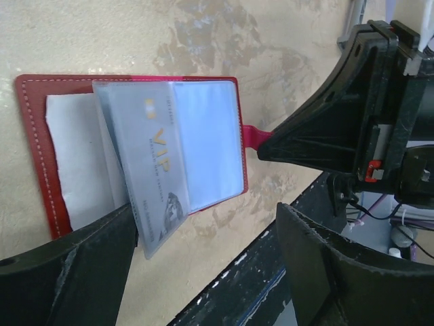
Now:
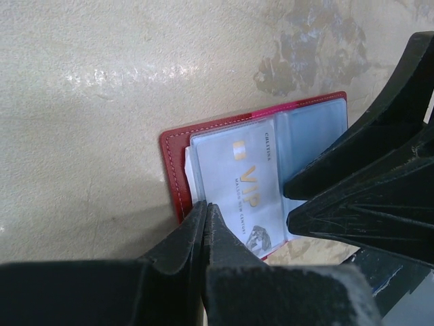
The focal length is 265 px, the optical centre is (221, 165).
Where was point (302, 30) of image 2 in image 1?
[195, 17]
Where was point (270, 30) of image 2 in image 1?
[163, 17]
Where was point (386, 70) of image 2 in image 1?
[281, 51]
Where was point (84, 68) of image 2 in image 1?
out of view
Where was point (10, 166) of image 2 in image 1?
out of view
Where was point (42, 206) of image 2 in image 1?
out of view
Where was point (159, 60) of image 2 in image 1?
[48, 48]
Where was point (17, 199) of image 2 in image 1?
out of view
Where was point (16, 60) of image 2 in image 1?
out of view
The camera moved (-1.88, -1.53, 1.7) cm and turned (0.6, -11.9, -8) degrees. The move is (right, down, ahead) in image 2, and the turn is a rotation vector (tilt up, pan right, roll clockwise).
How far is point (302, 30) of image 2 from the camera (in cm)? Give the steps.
Match in image 1: (195, 17)
Lens distortion: small
With the camera's turn undone = (195, 17) rotated by (-0.6, 11.9, 8) degrees = (271, 21)
Shift in x = 271 - 302 = -31 px
Pixels from centre = 271 - 221 = 50 px
Depth = (focal length * move right - pixels from centre * move ahead) / shift = (265 * (-1.88) - 50 * 1.7) / (-31) = (-498.2 - 85) / (-31) = -583.2 / (-31) = 18.8 cm
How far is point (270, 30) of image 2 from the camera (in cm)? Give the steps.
Match in image 1: (163, 17)
Lens distortion: small
With the camera's turn undone = (163, 17) rotated by (-0.6, 11.9, 8) degrees = (239, 20)
Shift in x = 239 - 270 = -31 px
Pixels from centre = 239 - 221 = 18 px
Depth = (focal length * move right - pixels from centre * move ahead) / shift = (265 * (-1.88) - 18 * 1.7) / (-31) = (-498.2 - 30.6) / (-31) = -528.8 / (-31) = 17.1 cm
